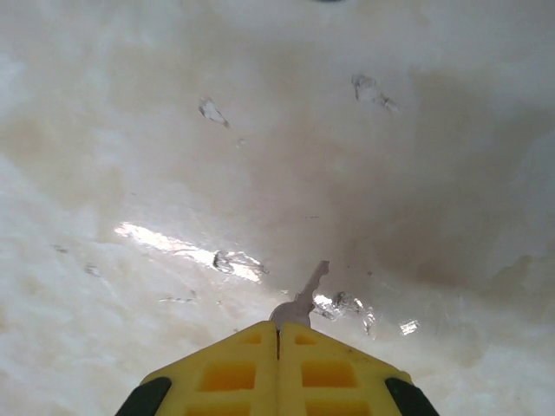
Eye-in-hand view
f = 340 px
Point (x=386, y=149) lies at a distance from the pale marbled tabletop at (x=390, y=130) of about 0.6 centimetres.
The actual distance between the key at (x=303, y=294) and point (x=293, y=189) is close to 3.9 centimetres.
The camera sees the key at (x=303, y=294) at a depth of 12.4 centimetres.
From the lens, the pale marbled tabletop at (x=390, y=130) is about 10.8 centimetres away.
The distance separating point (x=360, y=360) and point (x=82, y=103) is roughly 12.4 centimetres.
